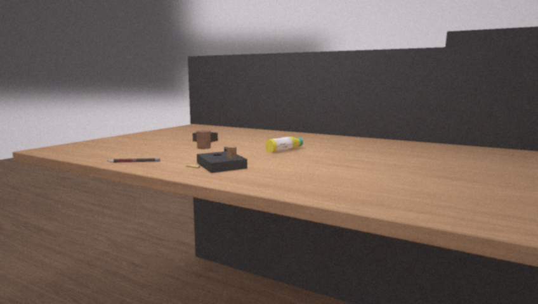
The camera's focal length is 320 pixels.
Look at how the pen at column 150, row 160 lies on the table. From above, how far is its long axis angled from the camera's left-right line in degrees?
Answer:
9°
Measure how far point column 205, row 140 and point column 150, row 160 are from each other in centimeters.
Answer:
22.4 cm
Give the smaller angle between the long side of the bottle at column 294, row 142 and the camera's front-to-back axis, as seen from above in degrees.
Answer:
50°
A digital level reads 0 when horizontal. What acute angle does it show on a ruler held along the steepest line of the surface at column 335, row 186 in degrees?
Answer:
0°
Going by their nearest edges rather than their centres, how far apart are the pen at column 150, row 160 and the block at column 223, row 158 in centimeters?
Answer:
10.4 cm
